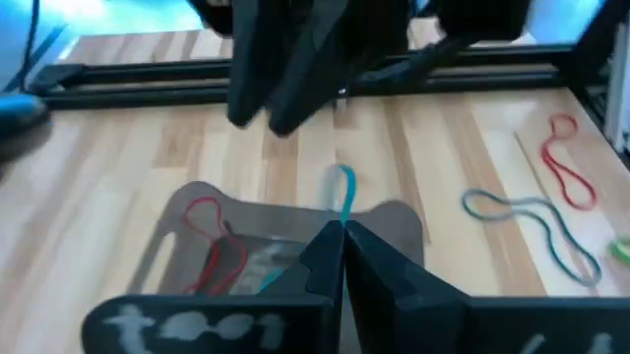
The estimated depth of point (598, 160) from the camera is 352 mm.
A string stretched from point (462, 273) to point (283, 56) would measure 244 mm.
Of point (462, 273) and point (603, 166), the one in front from the camera's view is point (462, 273).
The distance from the camera to point (561, 180) is 338 mm.
